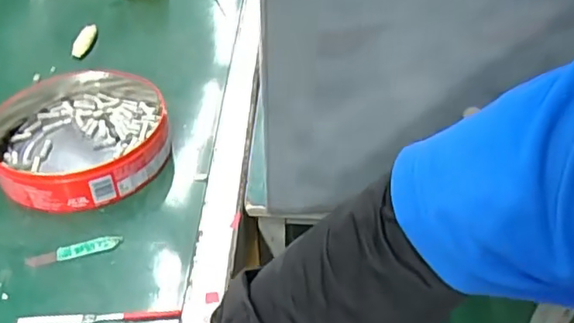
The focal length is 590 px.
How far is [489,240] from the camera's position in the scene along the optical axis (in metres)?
0.32

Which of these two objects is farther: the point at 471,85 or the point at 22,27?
the point at 22,27

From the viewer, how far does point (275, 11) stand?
538mm

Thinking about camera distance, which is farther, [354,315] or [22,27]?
[22,27]

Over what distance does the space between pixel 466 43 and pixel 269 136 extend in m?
0.23

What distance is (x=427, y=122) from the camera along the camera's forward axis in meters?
0.67

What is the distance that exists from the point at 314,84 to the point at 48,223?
0.38 meters

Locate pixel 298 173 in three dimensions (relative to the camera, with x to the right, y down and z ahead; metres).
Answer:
(0.014, 0.014, 0.696)

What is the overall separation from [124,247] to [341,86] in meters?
0.33

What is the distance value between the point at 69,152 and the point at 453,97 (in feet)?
1.73

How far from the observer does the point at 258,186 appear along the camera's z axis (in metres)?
0.80

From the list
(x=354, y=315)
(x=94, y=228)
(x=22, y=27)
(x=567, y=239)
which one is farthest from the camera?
(x=22, y=27)

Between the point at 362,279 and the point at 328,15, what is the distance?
289 millimetres

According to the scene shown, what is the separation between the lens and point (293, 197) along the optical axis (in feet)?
2.38

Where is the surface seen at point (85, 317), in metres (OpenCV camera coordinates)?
(-0.219, 0.169, 0.634)

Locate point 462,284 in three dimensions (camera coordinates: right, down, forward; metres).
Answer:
(0.103, 0.072, 0.348)

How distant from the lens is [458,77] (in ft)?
2.06

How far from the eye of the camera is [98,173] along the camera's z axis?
0.73m

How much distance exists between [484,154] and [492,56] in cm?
33.0

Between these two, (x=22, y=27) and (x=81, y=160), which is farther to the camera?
(x=22, y=27)

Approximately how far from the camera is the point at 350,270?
0.36 m

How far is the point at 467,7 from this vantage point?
0.58m

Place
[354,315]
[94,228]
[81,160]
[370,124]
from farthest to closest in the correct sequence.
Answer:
[81,160], [94,228], [370,124], [354,315]
